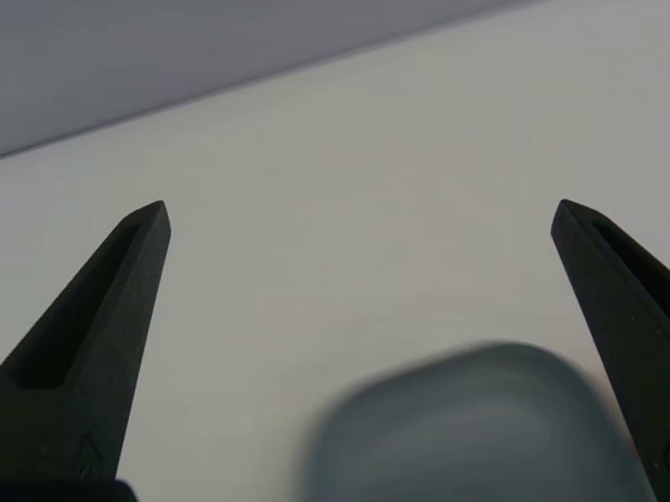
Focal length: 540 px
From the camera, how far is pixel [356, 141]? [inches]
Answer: 12 in
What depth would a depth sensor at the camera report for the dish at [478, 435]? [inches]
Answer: 10 in
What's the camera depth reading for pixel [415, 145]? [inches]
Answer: 12 in
